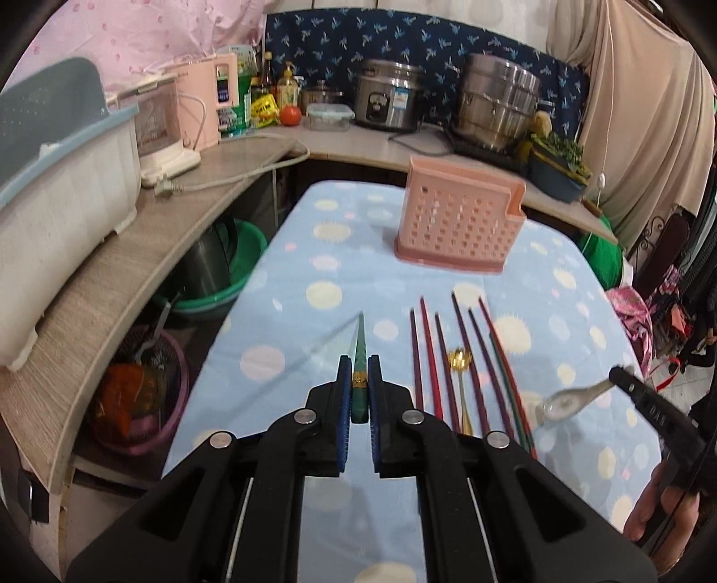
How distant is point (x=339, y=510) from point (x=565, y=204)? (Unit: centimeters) About 98.2 cm.
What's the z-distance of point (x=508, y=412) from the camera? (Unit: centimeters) About 25.1 cm.
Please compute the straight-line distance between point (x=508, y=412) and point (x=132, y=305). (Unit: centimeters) About 42.2 cm.
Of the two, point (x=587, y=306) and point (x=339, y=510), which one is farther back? Point (x=587, y=306).
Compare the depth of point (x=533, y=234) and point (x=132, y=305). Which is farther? Point (x=533, y=234).
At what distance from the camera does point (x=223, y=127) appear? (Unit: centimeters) About 56.1 cm.
